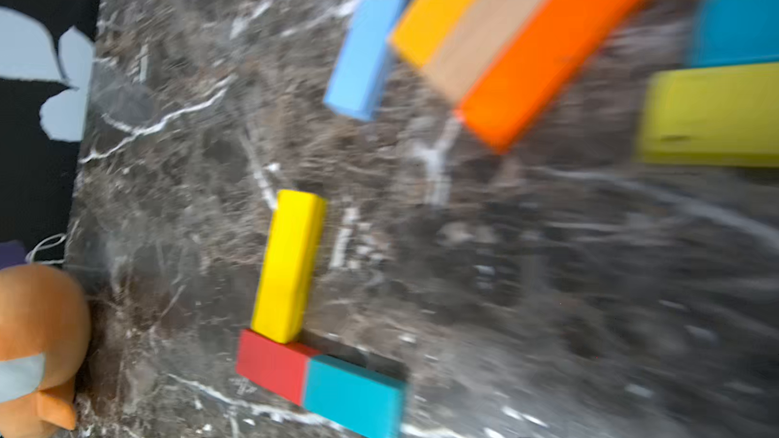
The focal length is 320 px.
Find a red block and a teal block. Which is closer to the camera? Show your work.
Red block: at (270, 363), depth ≈ 20.9 cm
Teal block: at (357, 397), depth ≈ 17.6 cm
Comparison: 17.6 < 20.9
Closer: teal block
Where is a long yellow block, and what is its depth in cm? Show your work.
Position in the image: (296, 227)
Opposite edges: (273, 340), (303, 192)
Size in the image = √((303 - 273)² + (340 - 192)²) = 151 px
True size ≈ 9.0 cm
Distance from the camera = focal length · true size / size in the image = 320 · 9.0 / 151 = 19.1 cm
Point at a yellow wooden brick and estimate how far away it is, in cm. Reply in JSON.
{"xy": [408, 37], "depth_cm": 17.4}
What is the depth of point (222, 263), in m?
0.26
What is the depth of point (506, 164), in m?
0.16
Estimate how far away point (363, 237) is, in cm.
19.7
